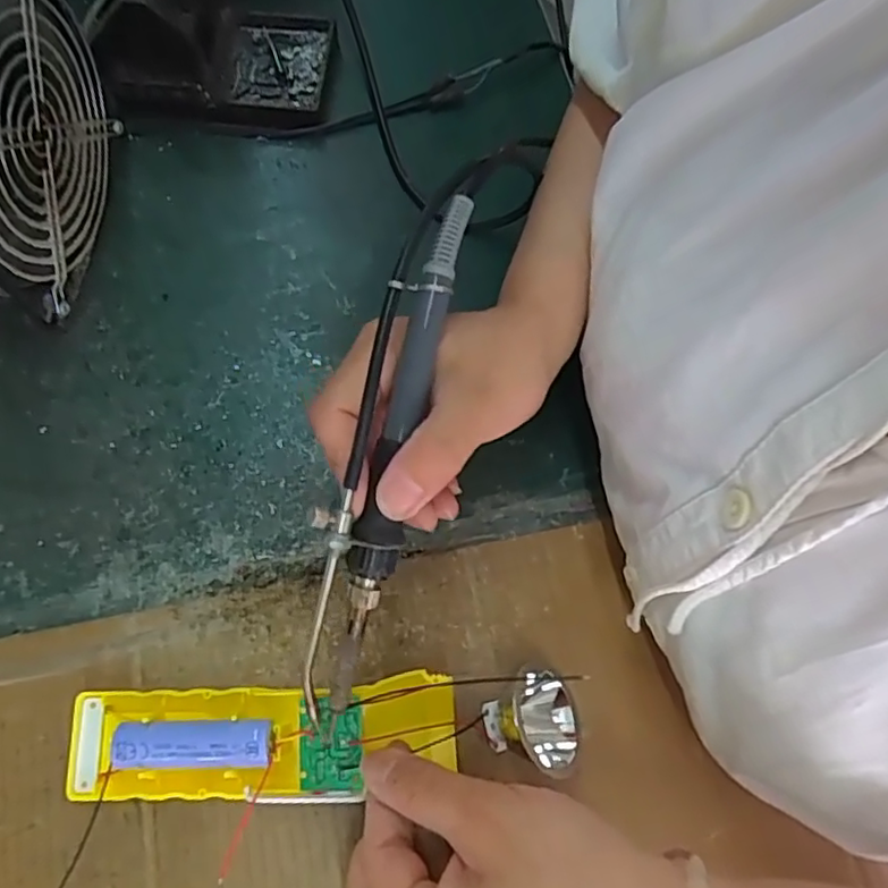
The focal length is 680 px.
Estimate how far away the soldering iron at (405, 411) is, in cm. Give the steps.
Opposite edges: (451, 193), (333, 717)
Actual size across the line of sight ≈ 20.3 cm
Size in the image = sqrt((451 - 333)^2 + (717 - 193)^2) = 537 px
Distance from the camera = focal length * actual size / size in the image = 680 * 20.3 / 537 = 25.7 cm
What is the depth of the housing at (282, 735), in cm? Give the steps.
Opposite edges: (67, 756), (452, 732)
Actual size across the line of sight ≈ 15.5 cm
Size in the image = sqrt((452 - 67)^2 + (756 - 732)^2) = 386 px
Distance from the camera = focal length * actual size / size in the image = 680 * 15.5 / 386 = 27.3 cm
